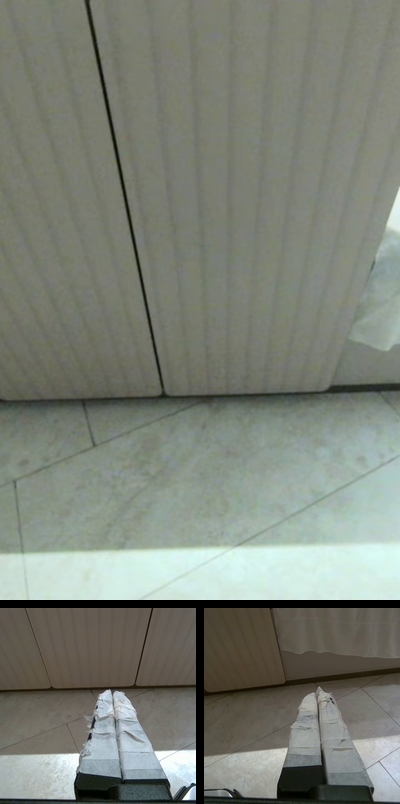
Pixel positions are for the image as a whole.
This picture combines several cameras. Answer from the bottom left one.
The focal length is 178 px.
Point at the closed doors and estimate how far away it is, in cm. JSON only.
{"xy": [89, 645], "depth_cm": 71.1}
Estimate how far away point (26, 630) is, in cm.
64.3
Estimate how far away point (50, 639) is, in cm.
68.1
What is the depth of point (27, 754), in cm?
77.3
